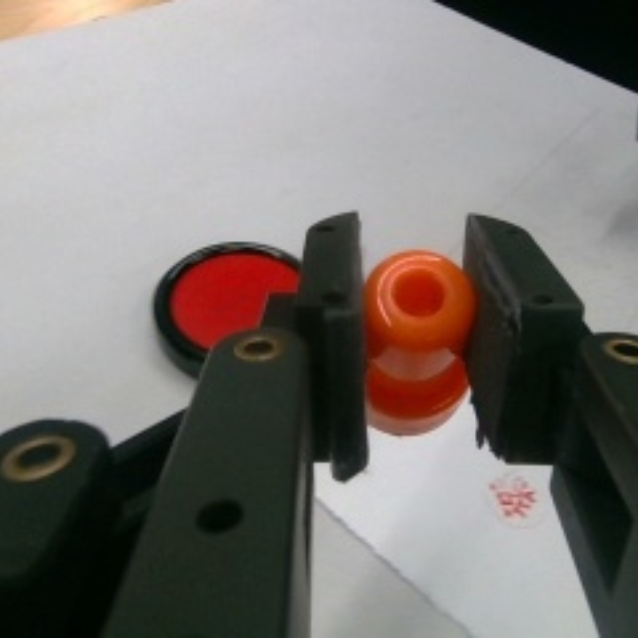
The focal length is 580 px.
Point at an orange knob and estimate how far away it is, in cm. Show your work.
Position in the image: (421, 304)
Opposite edges: (420, 251), (420, 431)
Size in pixels = 431 − 251 = 180 px
Actual size ≈ 3.3 cm
Distance = focal length × actual size / size in pixels = 580 × 3.3 / 180 = 10.6 cm
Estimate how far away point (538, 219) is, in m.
0.326
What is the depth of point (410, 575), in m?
0.180
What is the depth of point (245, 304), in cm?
22.7
